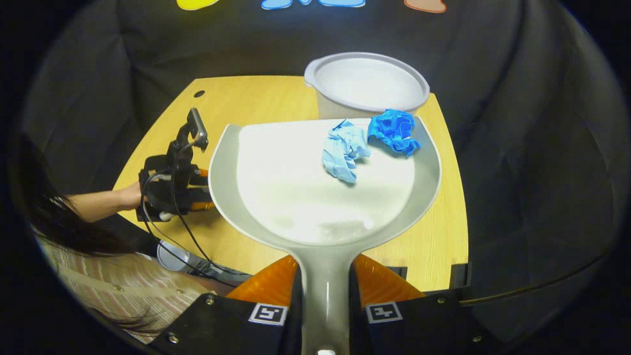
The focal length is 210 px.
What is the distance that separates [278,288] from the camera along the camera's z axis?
9.5 cm

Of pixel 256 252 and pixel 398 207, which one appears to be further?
pixel 256 252

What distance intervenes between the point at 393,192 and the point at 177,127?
76.4 cm

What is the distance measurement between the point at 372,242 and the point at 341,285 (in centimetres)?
4.0

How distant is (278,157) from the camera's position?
0.615ft

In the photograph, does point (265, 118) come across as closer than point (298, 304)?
No

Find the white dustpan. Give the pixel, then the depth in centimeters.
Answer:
(296, 197), 17.1 centimeters

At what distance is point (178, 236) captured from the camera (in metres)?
0.417

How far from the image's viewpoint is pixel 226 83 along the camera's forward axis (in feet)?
2.349

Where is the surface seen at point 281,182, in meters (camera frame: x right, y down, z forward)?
(-0.030, 0.005, 0.178)

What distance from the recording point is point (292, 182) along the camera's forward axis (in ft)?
0.580

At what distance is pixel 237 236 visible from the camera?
0.429 metres

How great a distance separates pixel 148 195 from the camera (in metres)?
0.220

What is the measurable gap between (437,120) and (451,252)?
45.6 centimetres

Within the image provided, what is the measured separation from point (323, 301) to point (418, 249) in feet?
1.216

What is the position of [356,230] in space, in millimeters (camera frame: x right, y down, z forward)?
(31, 46, 150)

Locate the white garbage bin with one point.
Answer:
[366,84]

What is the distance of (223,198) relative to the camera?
148mm

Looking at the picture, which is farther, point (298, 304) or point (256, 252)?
point (256, 252)
